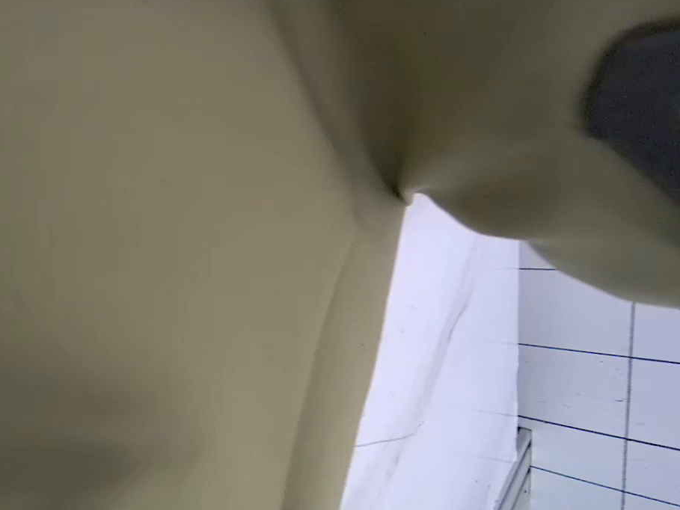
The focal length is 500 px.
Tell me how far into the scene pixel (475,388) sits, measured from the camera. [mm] The depth is 377 millimeters.
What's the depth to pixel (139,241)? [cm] Approximately 9.5 centimeters.
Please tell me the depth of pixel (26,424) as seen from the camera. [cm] 8.4 centimeters or so.
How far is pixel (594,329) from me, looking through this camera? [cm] It's 57.4 centimeters away.
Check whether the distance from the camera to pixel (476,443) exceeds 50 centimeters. No.
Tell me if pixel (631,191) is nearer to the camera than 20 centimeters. Yes.
